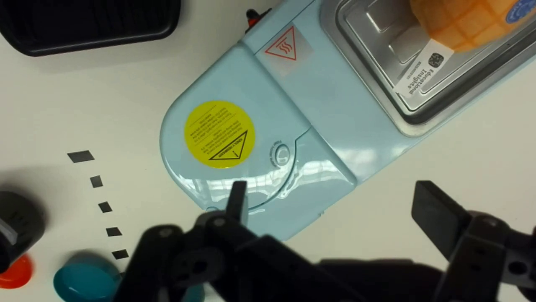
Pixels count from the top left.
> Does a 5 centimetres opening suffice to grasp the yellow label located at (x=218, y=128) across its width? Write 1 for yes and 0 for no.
0
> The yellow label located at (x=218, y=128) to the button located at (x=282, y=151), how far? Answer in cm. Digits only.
6.3
